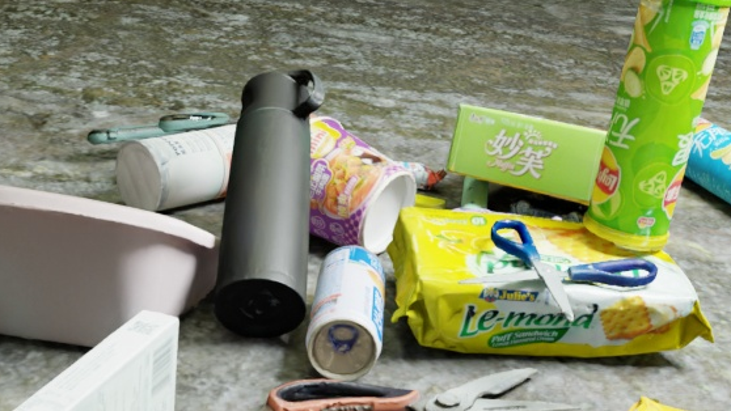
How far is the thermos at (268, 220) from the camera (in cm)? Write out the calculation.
Edge pixels: (278, 71), (256, 337)
True span across the line of sight ~ 21.1 cm
Span in pixels = sqrt((278 - 256)**2 + (337 - 71)**2) = 267 px
Focal length ~ 1200 px
Depth = focal length * true span / span in pixels = 1200 * 21.1 / 267 = 94.8 cm
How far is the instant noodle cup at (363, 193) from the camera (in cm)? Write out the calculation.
Edge pixels: (334, 118), (334, 244)
True span across the line of sight ~ 11.2 cm
Span in pixels = 244 - 118 = 126 px
Depth = focal length * true span / span in pixels = 1200 * 11.2 / 126 = 106.7 cm
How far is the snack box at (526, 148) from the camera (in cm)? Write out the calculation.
Edge pixels: (452, 141), (598, 169)
True span across the line of sight ~ 14.9 cm
Span in pixels = sqrt((598 - 452)**2 + (169 - 141)**2) = 149 px
Depth = focal length * true span / span in pixels = 1200 * 14.9 / 149 = 120.0 cm
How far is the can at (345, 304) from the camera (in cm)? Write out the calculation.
Edge pixels: (352, 245), (340, 379)
True span across the line of sight ~ 10.0 cm
Span in pixels = sqrt((352 - 340)**2 + (379 - 245)**2) = 135 px
Depth = focal length * true span / span in pixels = 1200 * 10.0 / 135 = 88.9 cm
